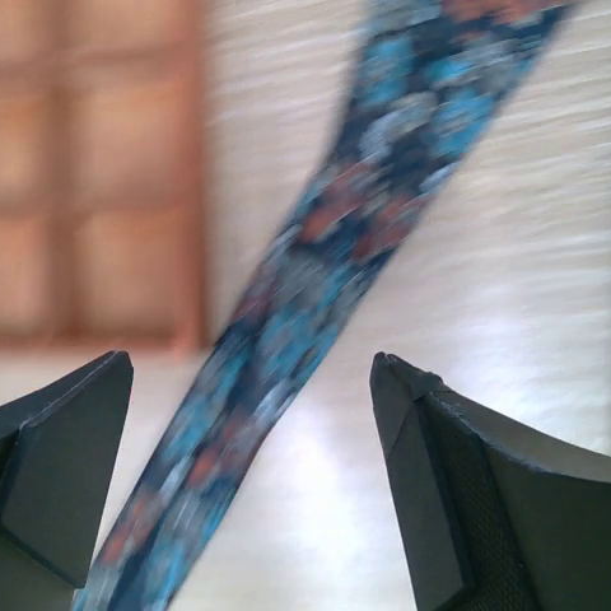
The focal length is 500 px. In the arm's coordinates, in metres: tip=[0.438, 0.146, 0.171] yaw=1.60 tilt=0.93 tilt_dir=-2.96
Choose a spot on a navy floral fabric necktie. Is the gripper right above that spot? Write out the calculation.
Navy floral fabric necktie: pixel (441, 63)
Where the gripper would land: (303, 345)
Offset right in the picture ~ 0.079 m
Offset up in the picture ~ 0.166 m
Picture right, in the arm's axes = (cos(yaw), sin(yaw)) = (cos(1.60), sin(1.60)) = (-0.029, 1.000)
Picture up, in the arm's axes = (-sin(yaw), cos(yaw)) = (-1.000, -0.029)
Move = offset right * picture right + offset up * picture up = 0.079 * (-0.029, 1.000) + 0.166 * (-1.000, -0.029) = (-0.168, 0.074) m
Target = tip + move = (0.438, 0.146) + (-0.168, 0.074) = (0.270, 0.220) m
Distance to move = sqrt((-0.168)**2 + 0.074**2) = 0.184 m
Lined up (within 0.02 m)? 0.184 >= 0.02, so no
